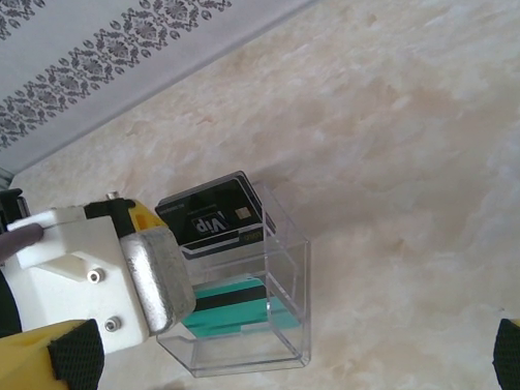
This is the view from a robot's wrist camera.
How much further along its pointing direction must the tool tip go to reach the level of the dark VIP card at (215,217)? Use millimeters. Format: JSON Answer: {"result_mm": 200}
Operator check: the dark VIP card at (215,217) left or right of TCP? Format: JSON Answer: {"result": "left"}
